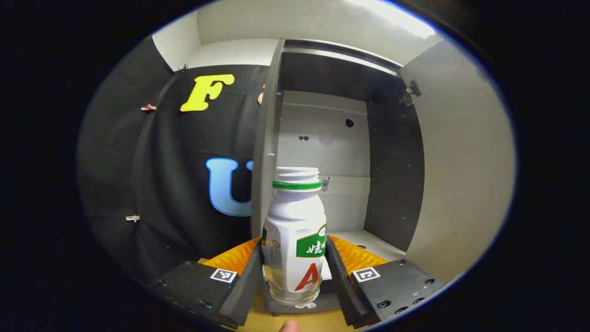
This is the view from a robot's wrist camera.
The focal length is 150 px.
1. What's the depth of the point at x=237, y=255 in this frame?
3.7 inches
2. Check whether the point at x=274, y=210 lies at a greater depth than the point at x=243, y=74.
no
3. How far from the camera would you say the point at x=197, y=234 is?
21.0 inches
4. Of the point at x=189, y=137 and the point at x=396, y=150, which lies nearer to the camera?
the point at x=396, y=150
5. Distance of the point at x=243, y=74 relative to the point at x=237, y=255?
36.5 inches
